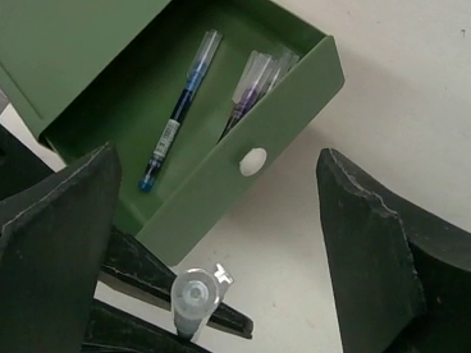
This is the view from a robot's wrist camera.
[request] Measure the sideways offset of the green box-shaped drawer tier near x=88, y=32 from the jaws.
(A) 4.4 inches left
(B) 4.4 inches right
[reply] (A)
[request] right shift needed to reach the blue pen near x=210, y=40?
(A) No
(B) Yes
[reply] (A)
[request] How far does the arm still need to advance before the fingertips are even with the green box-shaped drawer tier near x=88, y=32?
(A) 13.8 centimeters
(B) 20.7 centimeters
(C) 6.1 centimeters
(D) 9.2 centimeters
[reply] (B)
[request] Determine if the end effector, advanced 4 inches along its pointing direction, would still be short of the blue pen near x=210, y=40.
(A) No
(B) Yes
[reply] (B)
